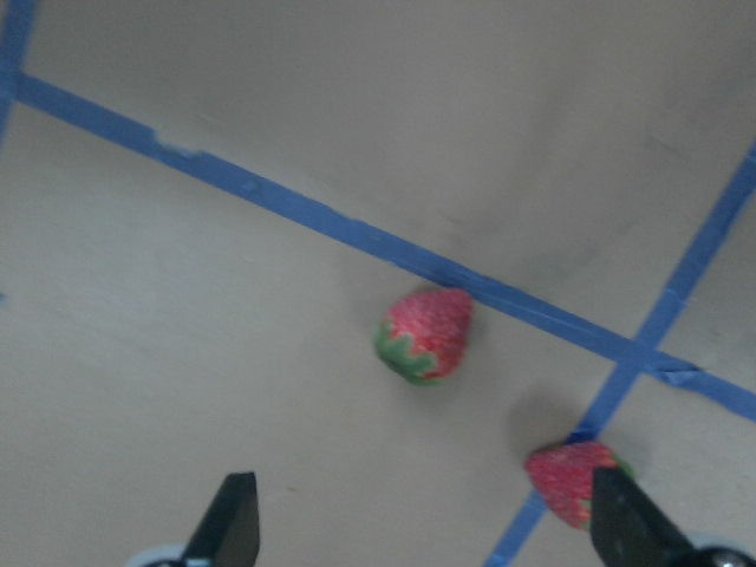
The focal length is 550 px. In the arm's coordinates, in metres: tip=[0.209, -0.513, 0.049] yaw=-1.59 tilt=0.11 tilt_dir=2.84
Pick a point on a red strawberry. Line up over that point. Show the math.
Red strawberry: pixel (421, 336)
Spot straight below the gripper: (416, 407)
Error right in the picture ≈ 0.001 m
Error up in the picture ≈ 0.038 m
Picture right, in the arm's axes = (cos(yaw), sin(yaw)) = (cos(-1.59), sin(-1.59)) = (-0.019, -1.000)
Picture up, in the arm's axes = (-sin(yaw), cos(yaw)) = (1.000, -0.019)
Move = error right × picture right + error up × picture up = 0.001 × (-0.019, -1.000) + 0.038 × (1.000, -0.019) = (0.038, -0.002) m
New position = tip + move = (0.209, -0.513) + (0.038, -0.002) = (0.247, -0.515) m
Length of the move = √(0.038² + (-0.002)²) = 0.038 m
Lined up before the move (within 0.02 m)? 0.038 ≥ 0.02, so no
